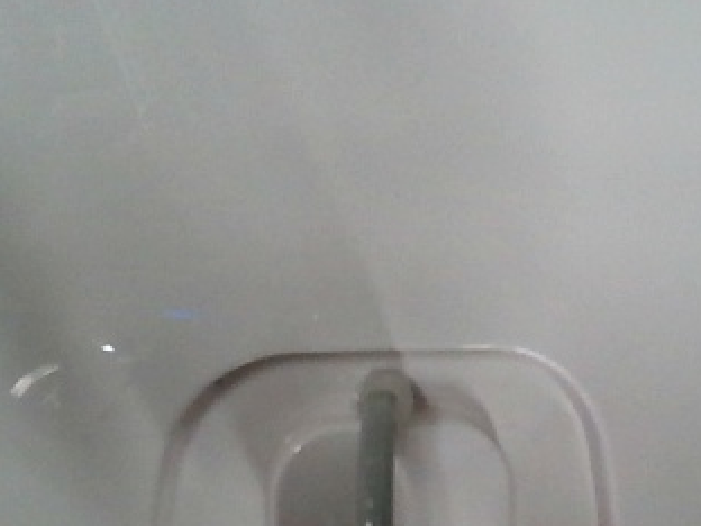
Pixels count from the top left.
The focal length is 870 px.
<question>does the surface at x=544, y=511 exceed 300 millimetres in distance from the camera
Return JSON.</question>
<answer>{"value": false}</answer>
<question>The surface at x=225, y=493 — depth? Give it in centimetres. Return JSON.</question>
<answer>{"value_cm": 17.4}</answer>
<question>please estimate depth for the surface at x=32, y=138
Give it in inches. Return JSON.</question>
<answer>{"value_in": 6.7}</answer>
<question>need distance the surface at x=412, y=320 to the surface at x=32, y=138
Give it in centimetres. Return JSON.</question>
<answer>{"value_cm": 7.9}</answer>
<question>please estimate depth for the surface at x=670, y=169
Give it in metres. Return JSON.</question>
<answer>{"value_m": 0.177}</answer>
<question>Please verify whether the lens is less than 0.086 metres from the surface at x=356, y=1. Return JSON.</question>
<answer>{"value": false}</answer>
